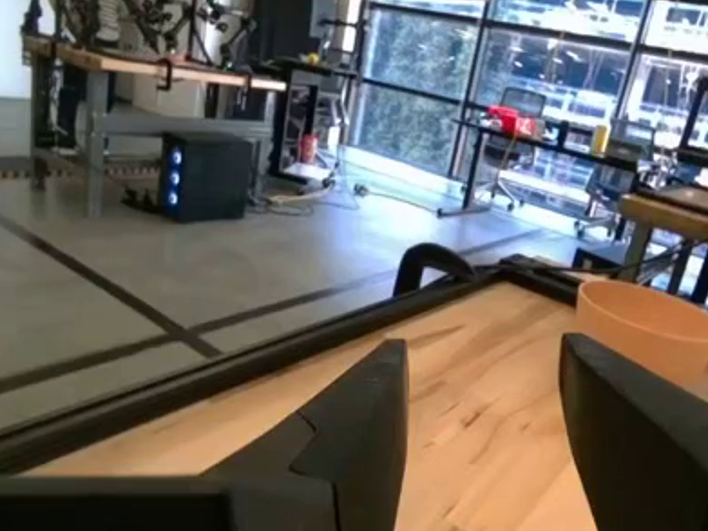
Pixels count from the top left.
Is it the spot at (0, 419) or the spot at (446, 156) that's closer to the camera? the spot at (0, 419)
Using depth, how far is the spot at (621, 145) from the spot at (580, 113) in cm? 48 cm
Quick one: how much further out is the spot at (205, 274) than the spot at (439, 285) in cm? 217 cm
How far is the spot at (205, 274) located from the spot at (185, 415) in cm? 254 cm
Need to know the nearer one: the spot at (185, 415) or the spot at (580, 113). the spot at (185, 415)
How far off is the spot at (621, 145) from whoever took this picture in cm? 410 cm
